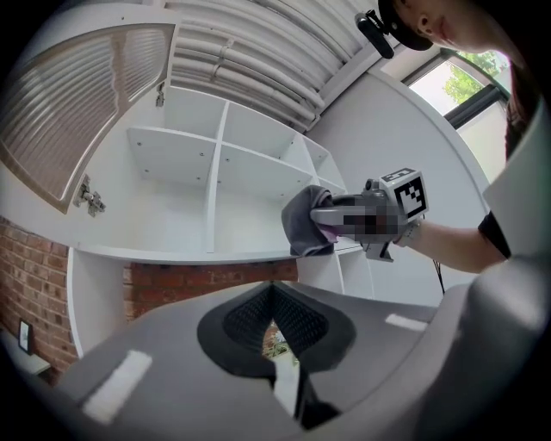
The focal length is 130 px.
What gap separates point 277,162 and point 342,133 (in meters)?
1.114

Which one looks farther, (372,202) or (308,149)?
(308,149)

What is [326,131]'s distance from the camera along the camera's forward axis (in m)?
1.228

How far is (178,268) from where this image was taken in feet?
1.347

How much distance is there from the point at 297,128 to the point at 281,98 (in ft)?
1.792

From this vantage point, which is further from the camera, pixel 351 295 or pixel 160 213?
pixel 351 295

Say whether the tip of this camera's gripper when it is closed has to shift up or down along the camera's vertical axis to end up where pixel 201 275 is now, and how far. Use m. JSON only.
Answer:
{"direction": "down", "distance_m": 0.166}

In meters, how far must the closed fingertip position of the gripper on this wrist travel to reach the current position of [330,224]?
0.127

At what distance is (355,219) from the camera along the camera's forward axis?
0.580ft

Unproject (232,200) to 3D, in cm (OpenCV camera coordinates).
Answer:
(-18.4, -8.6, 56.4)

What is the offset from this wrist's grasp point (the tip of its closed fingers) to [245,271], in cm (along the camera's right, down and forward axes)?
(-13.2, 18.0, 43.6)

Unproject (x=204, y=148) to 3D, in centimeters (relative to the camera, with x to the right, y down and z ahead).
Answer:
(-20.8, -21.3, 33.5)

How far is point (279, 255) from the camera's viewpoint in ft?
1.006

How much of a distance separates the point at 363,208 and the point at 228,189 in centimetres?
51.8

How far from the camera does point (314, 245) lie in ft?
0.737

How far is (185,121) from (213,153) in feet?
1.223

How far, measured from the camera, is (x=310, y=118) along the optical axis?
1.113 m

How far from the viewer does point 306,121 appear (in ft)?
3.937

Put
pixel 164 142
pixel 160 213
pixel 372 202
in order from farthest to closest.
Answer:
pixel 160 213 > pixel 164 142 > pixel 372 202

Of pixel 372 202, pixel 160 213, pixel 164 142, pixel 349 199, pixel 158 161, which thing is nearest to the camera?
pixel 372 202

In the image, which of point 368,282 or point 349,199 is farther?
point 368,282

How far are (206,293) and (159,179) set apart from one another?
484 mm

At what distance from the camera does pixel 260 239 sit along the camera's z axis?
574 millimetres

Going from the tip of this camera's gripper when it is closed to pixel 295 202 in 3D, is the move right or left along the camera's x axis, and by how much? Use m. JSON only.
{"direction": "right", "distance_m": 0.032}

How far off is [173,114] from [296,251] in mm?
766

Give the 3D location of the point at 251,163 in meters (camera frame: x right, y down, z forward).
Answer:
(-0.077, -0.196, 0.429)

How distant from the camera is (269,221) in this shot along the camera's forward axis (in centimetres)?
63.5
